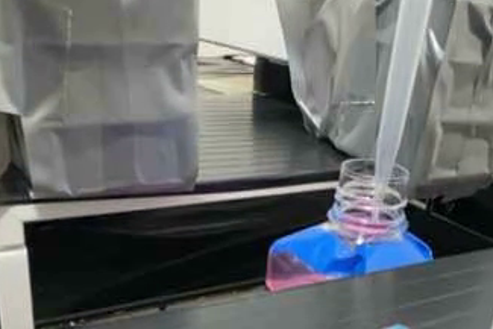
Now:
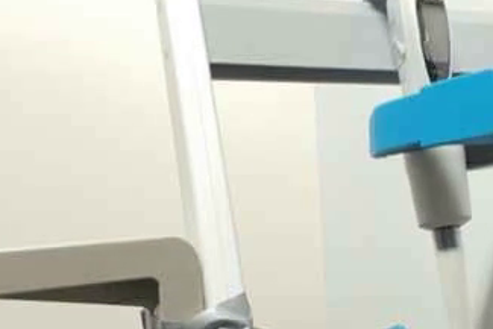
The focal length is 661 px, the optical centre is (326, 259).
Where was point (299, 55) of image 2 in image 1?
out of view
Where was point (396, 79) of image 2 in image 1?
out of view
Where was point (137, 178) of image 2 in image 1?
out of view
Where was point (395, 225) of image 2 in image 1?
out of view
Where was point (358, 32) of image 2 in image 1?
out of view
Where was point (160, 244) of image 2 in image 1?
out of view
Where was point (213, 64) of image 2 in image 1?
out of view
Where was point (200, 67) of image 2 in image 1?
out of view
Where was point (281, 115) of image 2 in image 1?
out of view
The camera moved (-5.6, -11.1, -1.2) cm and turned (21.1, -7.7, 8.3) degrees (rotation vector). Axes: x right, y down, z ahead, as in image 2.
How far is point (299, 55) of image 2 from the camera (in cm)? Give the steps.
Match in image 1: out of view, so can't triangulate
Estimated depth ≈ 40.4 cm
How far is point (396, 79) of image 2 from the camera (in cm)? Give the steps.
Match in image 1: out of view, so can't triangulate
Estimated depth ≈ 44.0 cm
